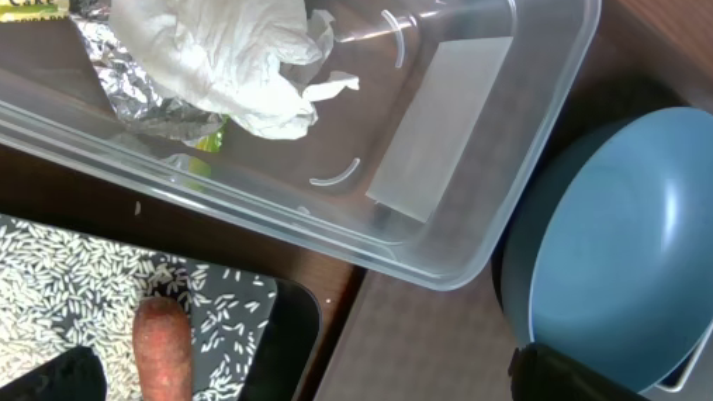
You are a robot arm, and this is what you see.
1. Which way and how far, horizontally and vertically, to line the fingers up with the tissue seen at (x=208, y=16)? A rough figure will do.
Left: 3 centimetres, up: 6 centimetres
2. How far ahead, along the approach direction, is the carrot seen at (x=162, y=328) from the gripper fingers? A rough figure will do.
9 centimetres
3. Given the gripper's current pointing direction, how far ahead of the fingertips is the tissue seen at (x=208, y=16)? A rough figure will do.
10 centimetres
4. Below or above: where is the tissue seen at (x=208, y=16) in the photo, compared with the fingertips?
Above
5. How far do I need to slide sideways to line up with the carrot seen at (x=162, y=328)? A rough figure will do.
Left: 6 centimetres
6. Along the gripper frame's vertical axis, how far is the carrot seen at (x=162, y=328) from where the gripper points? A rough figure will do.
Down: 7 centimetres
